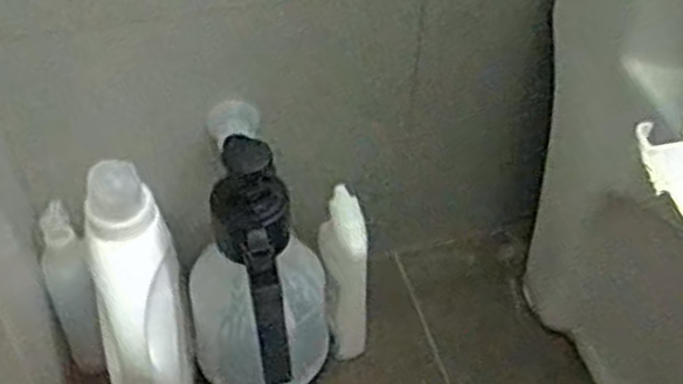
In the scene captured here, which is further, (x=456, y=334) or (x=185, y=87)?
(x=456, y=334)

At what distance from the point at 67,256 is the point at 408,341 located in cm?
38.9

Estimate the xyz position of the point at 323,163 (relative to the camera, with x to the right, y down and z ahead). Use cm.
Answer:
(-1.9, -3.1, 92.8)

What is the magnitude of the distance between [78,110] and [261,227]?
0.21m

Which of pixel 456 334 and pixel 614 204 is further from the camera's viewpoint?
pixel 456 334

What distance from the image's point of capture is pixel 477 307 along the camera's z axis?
990 millimetres

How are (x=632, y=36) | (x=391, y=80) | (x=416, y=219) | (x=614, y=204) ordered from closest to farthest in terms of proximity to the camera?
(x=632, y=36), (x=614, y=204), (x=391, y=80), (x=416, y=219)

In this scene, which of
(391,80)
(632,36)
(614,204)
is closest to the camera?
(632,36)

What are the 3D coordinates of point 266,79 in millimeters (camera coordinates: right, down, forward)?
(-73, -109, 830)

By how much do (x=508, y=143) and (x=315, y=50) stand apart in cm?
25.1

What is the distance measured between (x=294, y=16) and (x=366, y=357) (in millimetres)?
395

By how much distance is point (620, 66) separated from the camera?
728 millimetres

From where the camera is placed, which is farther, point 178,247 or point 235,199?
point 178,247

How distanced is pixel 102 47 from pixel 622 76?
0.45m

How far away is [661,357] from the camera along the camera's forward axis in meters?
0.81

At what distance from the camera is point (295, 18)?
2.615 ft

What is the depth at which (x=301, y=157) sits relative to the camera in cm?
90.8

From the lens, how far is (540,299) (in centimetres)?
101.0

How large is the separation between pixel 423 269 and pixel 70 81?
448 millimetres

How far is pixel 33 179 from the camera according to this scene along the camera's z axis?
0.83m

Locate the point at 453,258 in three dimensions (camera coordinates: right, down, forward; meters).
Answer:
(0.132, 0.078, 0.995)

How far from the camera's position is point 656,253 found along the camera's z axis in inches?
29.50

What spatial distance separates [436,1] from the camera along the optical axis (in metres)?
0.82
